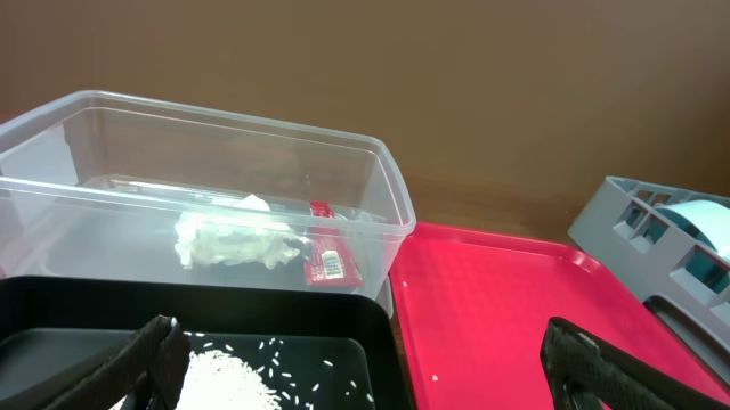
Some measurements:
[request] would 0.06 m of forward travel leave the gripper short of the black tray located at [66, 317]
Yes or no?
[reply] Yes
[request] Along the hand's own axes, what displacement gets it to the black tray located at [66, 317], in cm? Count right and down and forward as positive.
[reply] (-20.9, 11.0, 12.4)
